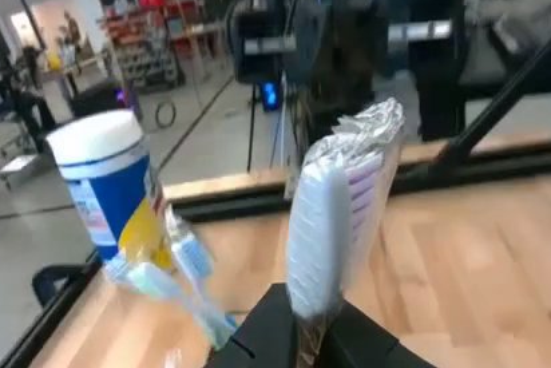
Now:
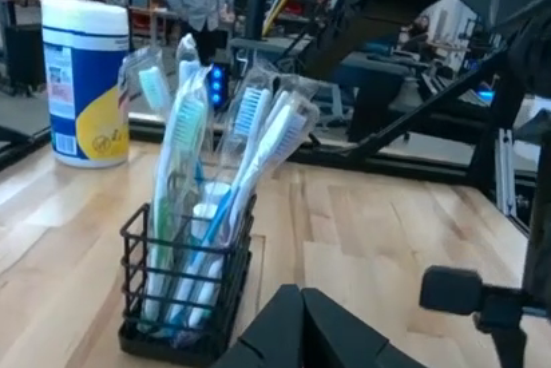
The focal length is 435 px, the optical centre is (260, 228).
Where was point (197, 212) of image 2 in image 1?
out of view
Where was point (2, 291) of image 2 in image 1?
out of view
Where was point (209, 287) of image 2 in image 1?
out of view
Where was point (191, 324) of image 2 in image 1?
out of view
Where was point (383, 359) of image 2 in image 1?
on the gripper
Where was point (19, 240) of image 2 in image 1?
out of view
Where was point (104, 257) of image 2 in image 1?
out of view
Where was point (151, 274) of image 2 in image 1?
out of view
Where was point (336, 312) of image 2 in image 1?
on the gripper
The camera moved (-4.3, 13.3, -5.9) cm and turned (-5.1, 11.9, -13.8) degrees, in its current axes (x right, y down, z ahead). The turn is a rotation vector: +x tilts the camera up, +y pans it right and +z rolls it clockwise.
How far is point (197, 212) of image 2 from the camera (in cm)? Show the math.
Same point in image 1: out of view, so can't triangulate
Estimated depth: about 31.7 cm
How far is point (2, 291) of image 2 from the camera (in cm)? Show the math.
Same point in image 1: out of view, so can't triangulate
Estimated depth: about 36.4 cm
